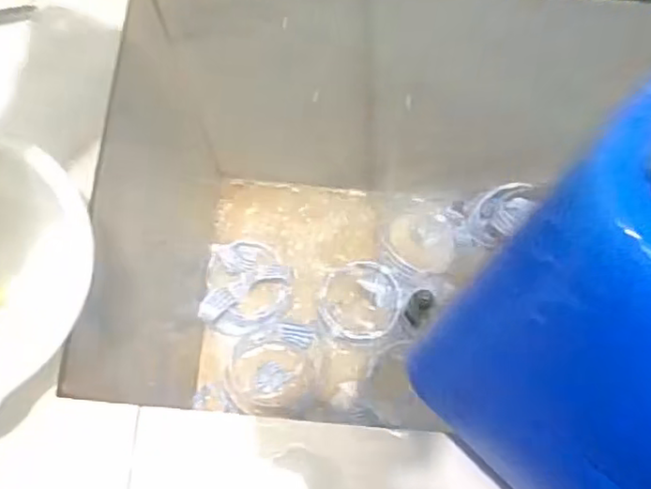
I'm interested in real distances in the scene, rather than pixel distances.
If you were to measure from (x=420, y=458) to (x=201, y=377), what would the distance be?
46.3cm

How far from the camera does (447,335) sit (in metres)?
0.382

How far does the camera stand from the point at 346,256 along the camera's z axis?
950mm

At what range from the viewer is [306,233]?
0.970 metres

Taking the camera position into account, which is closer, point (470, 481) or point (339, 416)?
point (470, 481)

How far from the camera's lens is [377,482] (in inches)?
18.46

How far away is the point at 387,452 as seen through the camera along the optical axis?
47.3 centimetres

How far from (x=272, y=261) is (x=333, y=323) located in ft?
0.411

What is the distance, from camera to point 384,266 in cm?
92.8

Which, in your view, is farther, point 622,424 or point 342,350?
point 342,350

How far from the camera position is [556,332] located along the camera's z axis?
316mm

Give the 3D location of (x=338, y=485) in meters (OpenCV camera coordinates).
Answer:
(0.010, 0.181, 0.465)

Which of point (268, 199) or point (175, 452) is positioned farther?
point (268, 199)

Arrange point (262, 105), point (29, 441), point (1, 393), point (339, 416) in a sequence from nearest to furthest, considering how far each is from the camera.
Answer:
point (1, 393) < point (29, 441) < point (339, 416) < point (262, 105)

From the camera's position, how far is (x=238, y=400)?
0.848m

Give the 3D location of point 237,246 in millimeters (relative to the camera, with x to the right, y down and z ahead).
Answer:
(-128, 4, 924)

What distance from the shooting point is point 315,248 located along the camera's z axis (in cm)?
95.8

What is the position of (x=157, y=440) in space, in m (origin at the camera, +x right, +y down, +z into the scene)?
(-0.126, 0.147, 0.459)

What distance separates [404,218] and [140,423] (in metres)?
0.584

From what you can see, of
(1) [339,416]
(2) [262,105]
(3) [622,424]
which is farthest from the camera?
(2) [262,105]

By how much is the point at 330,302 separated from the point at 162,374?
0.257m

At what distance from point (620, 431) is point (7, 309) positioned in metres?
0.414

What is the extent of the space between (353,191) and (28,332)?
2.077 ft
